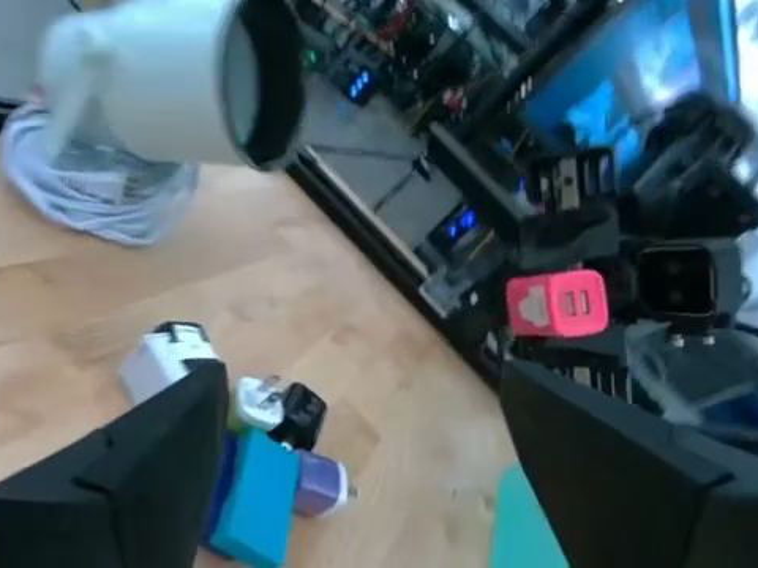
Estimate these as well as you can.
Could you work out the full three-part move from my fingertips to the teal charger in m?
0.040 meters left, 0.135 meters down and 0.095 meters forward in the gripper frame.
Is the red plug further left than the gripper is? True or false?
False.
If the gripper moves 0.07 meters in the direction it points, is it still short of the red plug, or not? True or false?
True.
